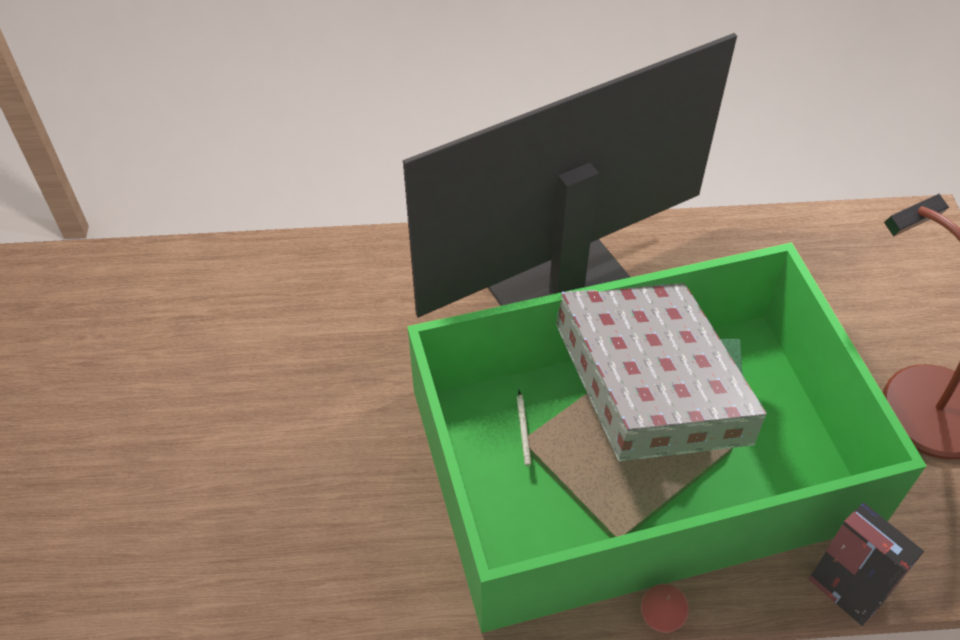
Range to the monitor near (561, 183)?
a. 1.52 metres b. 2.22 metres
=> a
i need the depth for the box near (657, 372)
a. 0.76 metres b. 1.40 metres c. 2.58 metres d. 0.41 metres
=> b
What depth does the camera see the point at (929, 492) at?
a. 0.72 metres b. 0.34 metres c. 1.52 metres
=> c
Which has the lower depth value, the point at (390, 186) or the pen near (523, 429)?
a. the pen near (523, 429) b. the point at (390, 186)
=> a
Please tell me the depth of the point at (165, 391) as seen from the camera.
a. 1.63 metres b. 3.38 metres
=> a
